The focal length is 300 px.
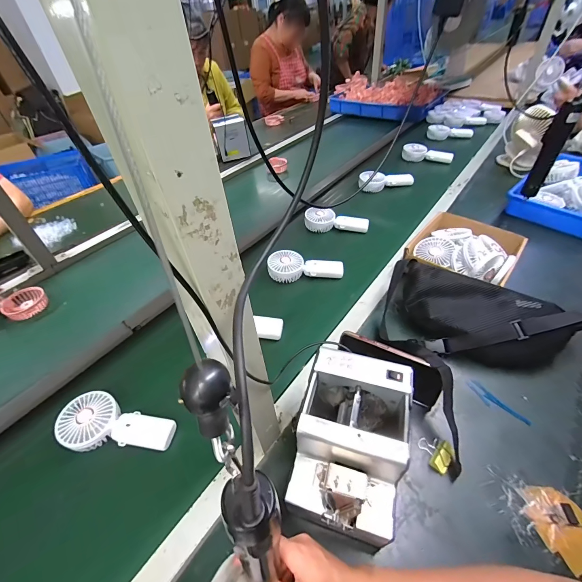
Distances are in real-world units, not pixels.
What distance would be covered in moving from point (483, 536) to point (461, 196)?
851mm

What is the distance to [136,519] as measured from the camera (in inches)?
23.39

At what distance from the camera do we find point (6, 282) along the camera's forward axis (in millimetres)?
764

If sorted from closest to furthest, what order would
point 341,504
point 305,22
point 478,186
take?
point 341,504 → point 478,186 → point 305,22

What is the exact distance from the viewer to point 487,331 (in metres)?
0.54

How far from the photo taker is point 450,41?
1.48 m

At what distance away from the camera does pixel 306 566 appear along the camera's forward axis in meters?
0.32

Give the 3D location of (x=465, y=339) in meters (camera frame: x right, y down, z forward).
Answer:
(0.305, 0.085, 0.537)

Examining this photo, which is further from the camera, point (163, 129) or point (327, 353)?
point (327, 353)

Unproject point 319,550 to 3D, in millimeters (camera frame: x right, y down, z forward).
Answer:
(31, 285, 338)

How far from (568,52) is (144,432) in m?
2.24

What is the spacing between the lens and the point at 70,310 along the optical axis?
2.370ft

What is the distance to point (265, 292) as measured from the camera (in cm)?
76.6

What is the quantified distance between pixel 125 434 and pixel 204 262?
0.42 m

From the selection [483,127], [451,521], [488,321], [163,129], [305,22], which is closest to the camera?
[163,129]

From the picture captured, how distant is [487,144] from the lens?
1162 millimetres

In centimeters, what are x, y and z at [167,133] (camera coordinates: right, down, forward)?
(-6.1, -7.8, 14.9)

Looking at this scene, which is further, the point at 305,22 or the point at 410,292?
the point at 305,22

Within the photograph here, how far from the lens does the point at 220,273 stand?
0.725ft

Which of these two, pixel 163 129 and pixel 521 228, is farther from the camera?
pixel 521 228

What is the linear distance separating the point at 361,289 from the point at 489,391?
0.30m

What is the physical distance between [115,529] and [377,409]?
547 mm

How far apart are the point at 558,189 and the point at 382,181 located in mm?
453
